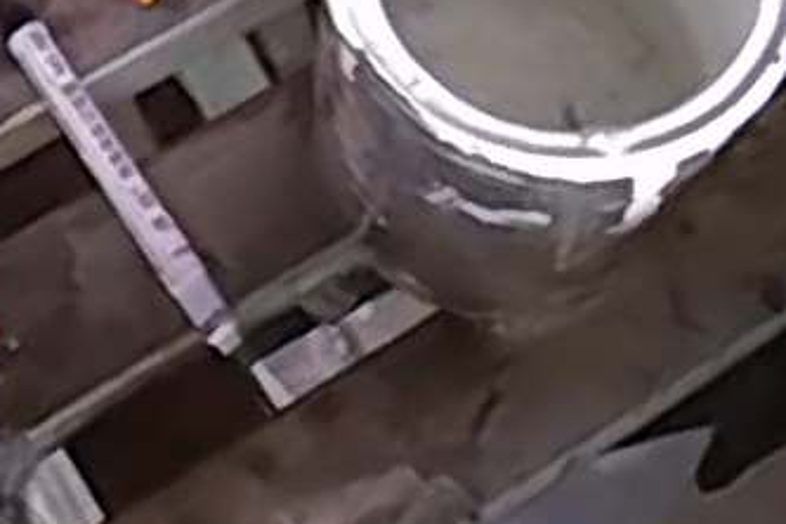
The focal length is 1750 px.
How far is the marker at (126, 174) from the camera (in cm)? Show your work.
Opposite edges: (19, 25), (233, 350)
True size across the line of sight: about 10.1 cm
Apparent size = sqrt((233 - 19)^2 + (350 - 25)^2) = 389 px
Distance from the camera = focal length * true size / apparent size = 1750 * 10.1 / 389 = 45.4 cm
